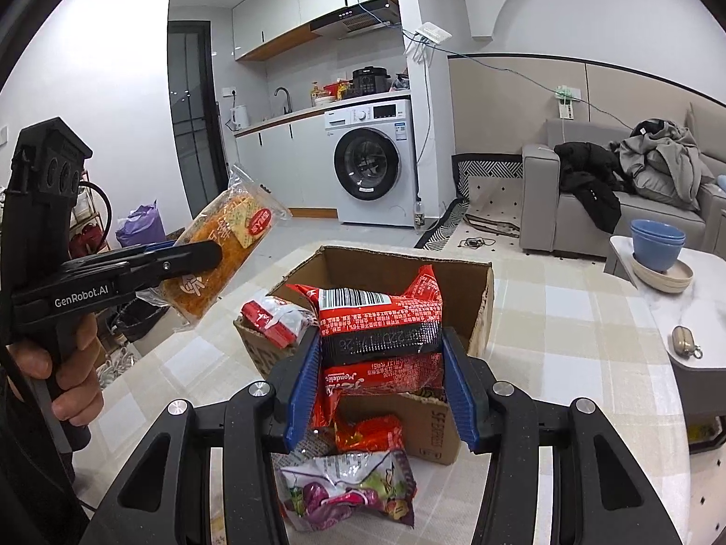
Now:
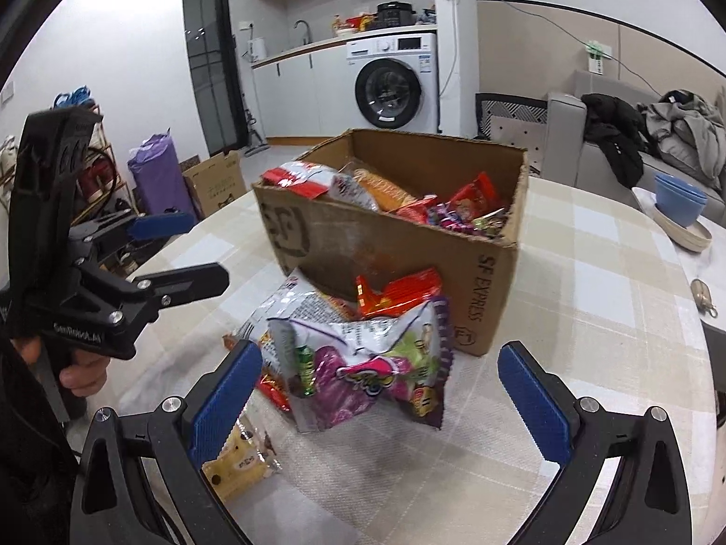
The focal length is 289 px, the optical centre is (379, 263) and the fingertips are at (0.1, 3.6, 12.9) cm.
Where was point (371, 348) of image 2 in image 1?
[348, 480]
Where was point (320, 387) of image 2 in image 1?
[309, 512]
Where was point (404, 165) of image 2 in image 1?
[378, 282]
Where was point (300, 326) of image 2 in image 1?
[289, 473]
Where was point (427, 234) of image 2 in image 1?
[385, 395]
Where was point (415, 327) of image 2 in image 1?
[379, 470]
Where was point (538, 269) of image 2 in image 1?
[507, 368]
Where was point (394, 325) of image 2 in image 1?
[365, 461]
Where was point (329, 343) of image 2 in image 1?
[314, 480]
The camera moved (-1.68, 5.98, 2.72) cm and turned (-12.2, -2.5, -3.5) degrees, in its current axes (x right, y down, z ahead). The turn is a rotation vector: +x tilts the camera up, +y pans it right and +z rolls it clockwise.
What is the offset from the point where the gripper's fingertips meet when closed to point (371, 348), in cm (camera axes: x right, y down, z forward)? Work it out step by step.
Match in image 1: (348, 480)
Lens distortion: too large to triangulate
Depth by eye ≈ 14.1 cm
Right of the camera ≈ -0.4 cm
Down from the camera ≈ 4.3 cm
Offset = (right, down, depth) - fingertips = (-0.4, 4.3, 14.1) - (0.1, 3.6, 12.9) = (-0.5, 0.7, 1.2) cm
Between the fingers? maybe
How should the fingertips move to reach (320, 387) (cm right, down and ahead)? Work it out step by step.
Match in image 1: (309, 512)
Lens distortion: too large to triangulate
Depth by eye ≈ 12.7 cm
Right of the camera ≈ -2.8 cm
Down from the camera ≈ 5.9 cm
Offset = (right, down, depth) - fingertips = (-2.8, 5.9, 12.7) - (0.1, 3.6, 12.9) = (-2.9, 2.3, -0.2) cm
Between the fingers? no
